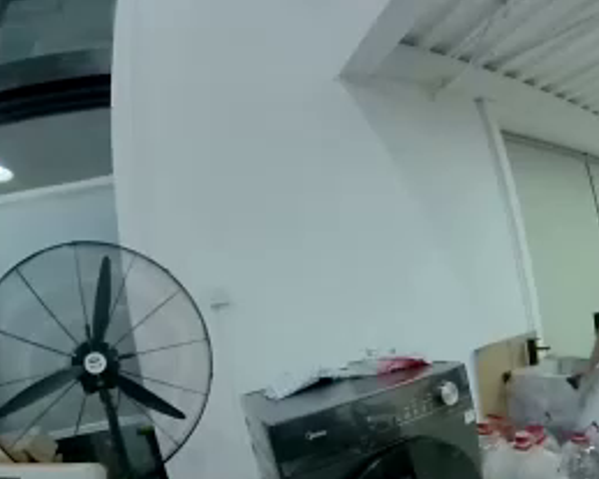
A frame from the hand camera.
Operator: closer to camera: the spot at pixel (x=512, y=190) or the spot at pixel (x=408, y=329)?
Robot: the spot at pixel (x=408, y=329)
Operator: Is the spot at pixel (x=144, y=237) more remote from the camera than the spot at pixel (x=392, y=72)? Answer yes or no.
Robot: no
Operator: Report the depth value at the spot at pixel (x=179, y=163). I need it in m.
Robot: 1.54m
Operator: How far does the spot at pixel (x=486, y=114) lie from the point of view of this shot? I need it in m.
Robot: 2.29m
